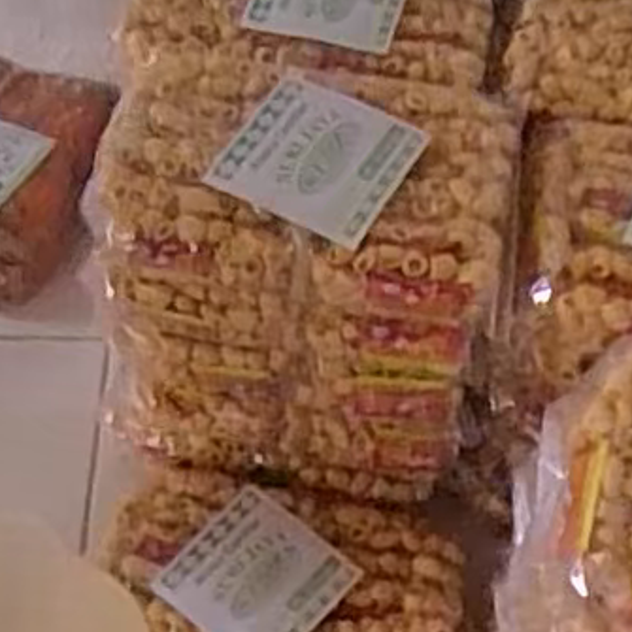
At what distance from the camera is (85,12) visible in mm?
965

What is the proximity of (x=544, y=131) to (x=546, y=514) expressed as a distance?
261 mm

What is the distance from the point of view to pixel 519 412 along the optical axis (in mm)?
771

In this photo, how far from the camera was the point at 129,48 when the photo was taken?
797mm

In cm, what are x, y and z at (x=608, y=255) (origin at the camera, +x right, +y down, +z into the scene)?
(16.4, -3.4, 67.7)

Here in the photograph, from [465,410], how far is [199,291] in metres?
0.184

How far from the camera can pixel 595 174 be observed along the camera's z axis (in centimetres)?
71.7

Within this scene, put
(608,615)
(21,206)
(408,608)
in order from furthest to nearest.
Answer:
(21,206) > (408,608) > (608,615)

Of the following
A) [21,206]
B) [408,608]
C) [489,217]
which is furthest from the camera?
[21,206]

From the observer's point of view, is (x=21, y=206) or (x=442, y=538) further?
(x=21, y=206)

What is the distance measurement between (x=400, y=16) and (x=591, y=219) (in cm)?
21.3

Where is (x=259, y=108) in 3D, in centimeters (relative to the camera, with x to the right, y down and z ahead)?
(-3.5, -12.8, 73.0)

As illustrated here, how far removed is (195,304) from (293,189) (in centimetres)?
10.0

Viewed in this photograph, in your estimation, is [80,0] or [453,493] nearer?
[453,493]

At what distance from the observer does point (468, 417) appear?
2.509ft

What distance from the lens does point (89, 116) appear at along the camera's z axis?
1.005 meters

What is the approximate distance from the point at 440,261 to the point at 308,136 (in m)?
0.116

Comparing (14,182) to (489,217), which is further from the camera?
(14,182)

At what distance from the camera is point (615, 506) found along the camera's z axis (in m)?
0.576

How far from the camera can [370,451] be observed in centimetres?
81.7

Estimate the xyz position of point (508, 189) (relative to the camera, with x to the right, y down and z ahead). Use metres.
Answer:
(0.113, -0.074, 0.701)

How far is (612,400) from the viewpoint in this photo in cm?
60.9

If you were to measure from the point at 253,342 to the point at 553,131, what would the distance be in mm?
230
